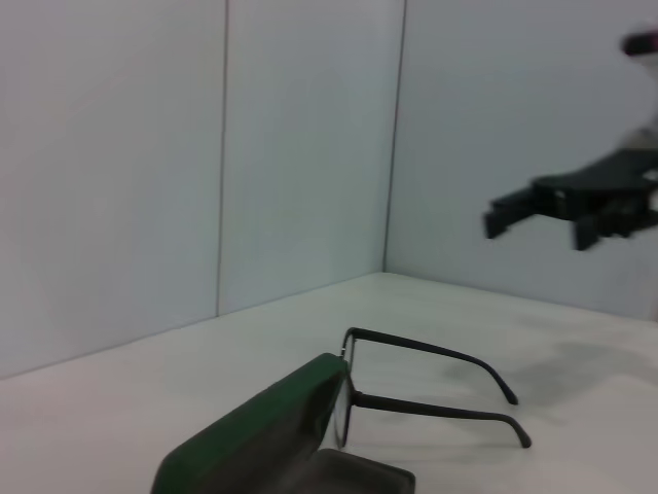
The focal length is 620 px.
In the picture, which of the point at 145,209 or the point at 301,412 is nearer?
the point at 301,412

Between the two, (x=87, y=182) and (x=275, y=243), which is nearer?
(x=87, y=182)

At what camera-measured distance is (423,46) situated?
0.92m

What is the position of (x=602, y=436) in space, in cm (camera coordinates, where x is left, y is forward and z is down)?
(-21.0, 47.4, 14.0)

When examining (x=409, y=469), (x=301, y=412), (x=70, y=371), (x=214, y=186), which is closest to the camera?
(x=301, y=412)

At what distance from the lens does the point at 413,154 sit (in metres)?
0.96

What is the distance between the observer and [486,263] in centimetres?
92.3

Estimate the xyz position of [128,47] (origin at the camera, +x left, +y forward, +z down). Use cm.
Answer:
(16.7, 54.4, -17.4)

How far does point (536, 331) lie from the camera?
2.421 feet

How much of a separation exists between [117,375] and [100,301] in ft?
0.24

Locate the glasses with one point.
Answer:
[432, 411]

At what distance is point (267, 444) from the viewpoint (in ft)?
1.00

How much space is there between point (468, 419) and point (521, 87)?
531 mm

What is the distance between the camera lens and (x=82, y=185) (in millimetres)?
530

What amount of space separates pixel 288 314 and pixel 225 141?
21.4 cm

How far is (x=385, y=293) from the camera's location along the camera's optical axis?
2.846 ft

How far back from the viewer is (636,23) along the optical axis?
766 millimetres
